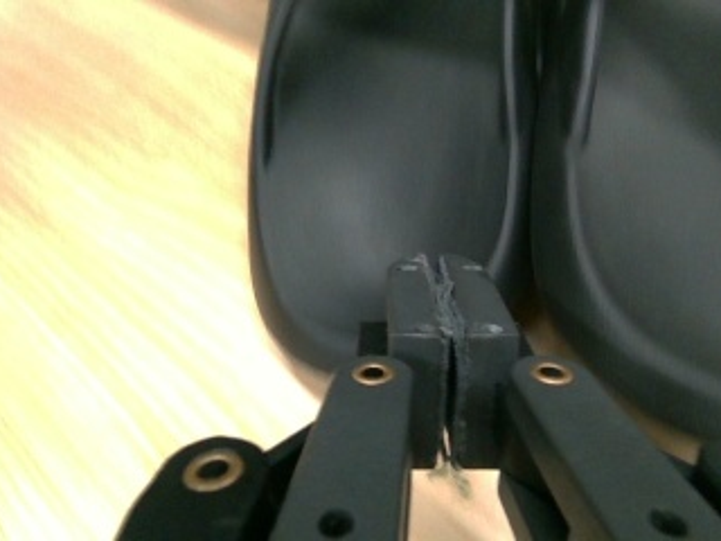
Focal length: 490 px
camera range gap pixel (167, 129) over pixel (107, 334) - 50 mm
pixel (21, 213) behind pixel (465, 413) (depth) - 139 mm
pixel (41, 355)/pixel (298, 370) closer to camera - Pixel (298, 370)
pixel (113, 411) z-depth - 161 mm
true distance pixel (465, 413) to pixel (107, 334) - 144 mm
